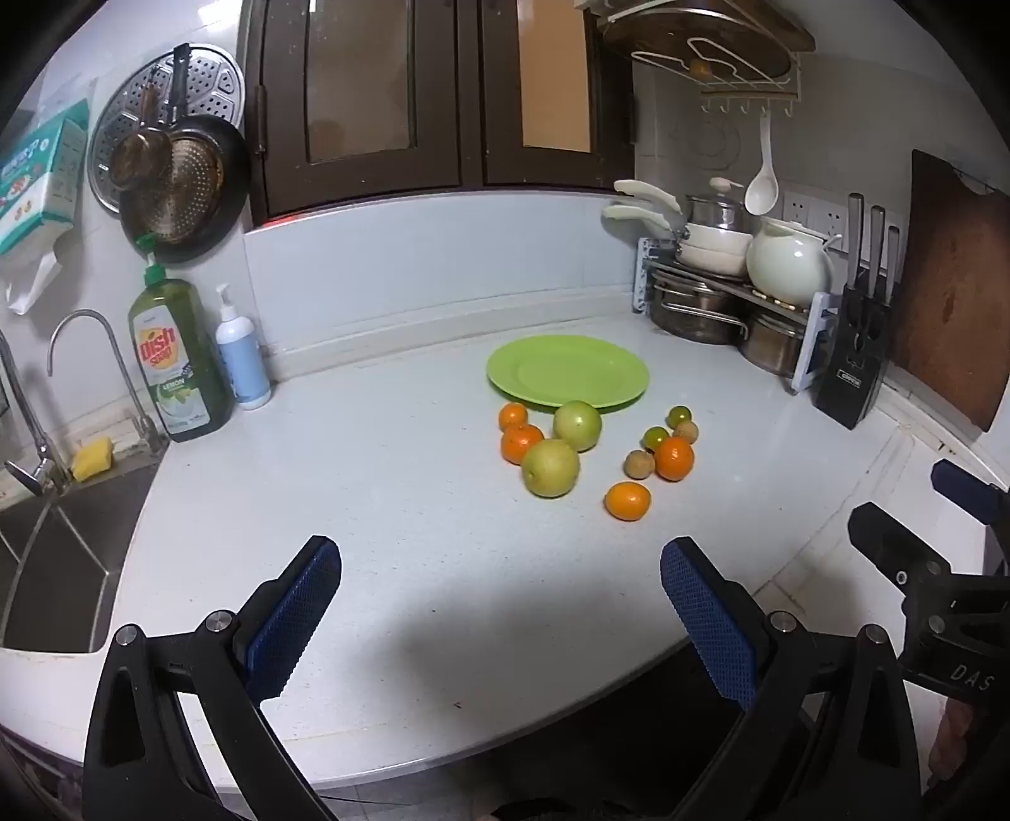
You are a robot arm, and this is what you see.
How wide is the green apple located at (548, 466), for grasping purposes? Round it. 0.05 metres.
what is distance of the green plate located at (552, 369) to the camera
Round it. 0.54 metres.
